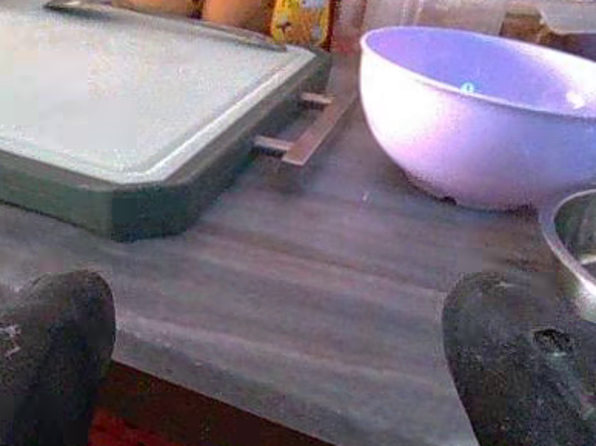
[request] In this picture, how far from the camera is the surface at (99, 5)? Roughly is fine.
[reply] That's 0.47 metres.
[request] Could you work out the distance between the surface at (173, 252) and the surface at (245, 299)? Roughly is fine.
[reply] About 0.04 metres.
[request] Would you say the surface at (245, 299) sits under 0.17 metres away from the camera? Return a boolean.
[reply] false
